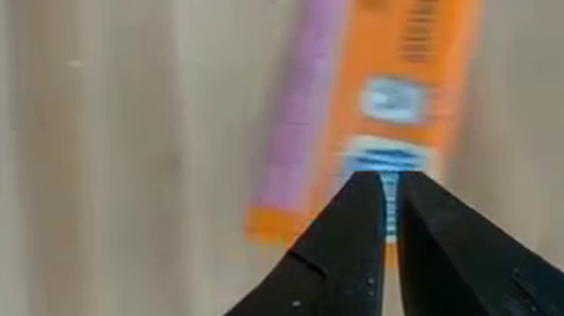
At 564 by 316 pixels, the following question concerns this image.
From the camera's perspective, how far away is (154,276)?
0.927 feet

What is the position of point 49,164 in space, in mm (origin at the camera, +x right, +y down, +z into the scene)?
(-100, 2, 296)

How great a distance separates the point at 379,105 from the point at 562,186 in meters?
0.140

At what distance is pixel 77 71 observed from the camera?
0.973ft

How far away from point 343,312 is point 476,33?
22.2 centimetres

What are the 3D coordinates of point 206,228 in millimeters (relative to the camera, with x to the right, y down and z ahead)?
(-30, 29, 279)

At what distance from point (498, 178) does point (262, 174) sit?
0.138m

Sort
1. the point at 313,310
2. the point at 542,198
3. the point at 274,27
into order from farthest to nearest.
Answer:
the point at 274,27 > the point at 542,198 > the point at 313,310

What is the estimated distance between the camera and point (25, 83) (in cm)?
30.1

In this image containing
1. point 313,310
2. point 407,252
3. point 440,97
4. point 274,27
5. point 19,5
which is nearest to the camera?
point 313,310

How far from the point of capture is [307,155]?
0.150 m

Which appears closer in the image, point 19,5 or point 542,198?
point 542,198

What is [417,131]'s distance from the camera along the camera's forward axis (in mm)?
145

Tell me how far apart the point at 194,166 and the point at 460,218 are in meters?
0.207

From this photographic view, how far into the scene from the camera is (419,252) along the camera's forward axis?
0.278 ft

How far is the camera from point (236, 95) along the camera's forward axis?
0.281 metres

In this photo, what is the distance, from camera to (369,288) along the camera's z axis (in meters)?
0.068

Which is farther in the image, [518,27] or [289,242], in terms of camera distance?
[518,27]

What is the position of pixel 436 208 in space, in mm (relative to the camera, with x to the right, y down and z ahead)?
(21, 7, 89)

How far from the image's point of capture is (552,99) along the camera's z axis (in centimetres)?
25.4

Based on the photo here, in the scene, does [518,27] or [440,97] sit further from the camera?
[518,27]

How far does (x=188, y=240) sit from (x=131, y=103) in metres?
0.064

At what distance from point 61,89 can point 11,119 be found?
26mm
